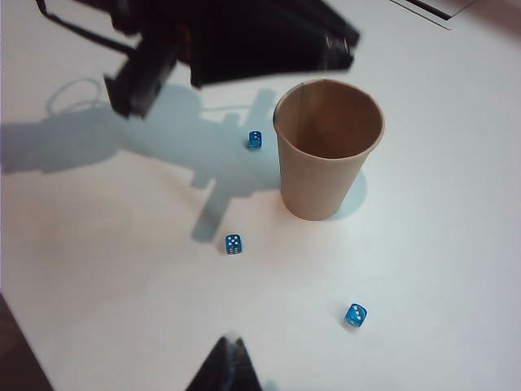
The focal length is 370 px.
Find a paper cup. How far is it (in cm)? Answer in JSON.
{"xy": [328, 122], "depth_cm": 29.4}
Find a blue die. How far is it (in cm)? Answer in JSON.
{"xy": [355, 315], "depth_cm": 25.6}
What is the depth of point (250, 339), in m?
0.26
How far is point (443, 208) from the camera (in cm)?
32.1
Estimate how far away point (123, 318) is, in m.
0.26
